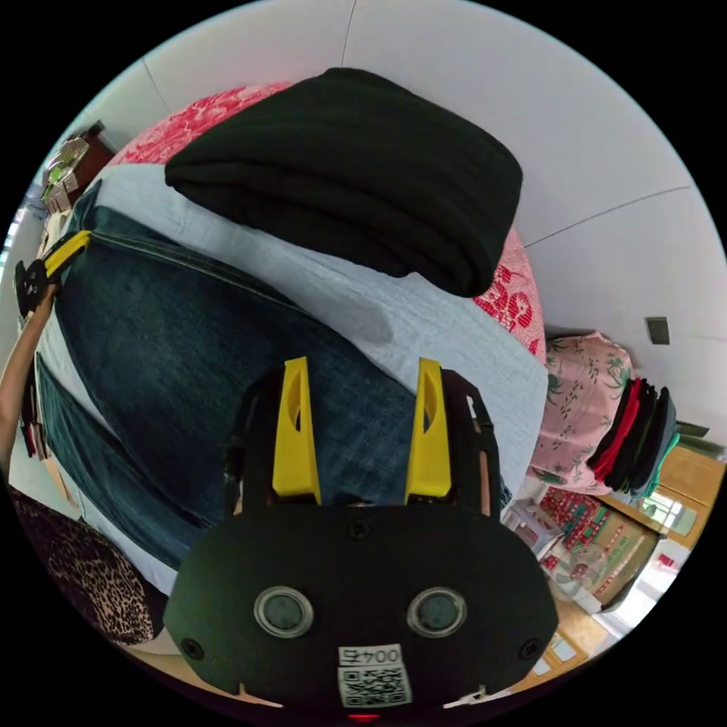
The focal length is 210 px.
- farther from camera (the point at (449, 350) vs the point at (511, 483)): the point at (511, 483)
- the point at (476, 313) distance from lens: 0.233 metres
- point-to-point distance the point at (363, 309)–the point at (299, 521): 0.186 metres
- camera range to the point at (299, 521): 0.046 metres
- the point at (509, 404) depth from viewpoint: 0.251 metres
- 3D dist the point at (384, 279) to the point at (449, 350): 0.107 metres
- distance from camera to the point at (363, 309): 0.201 metres
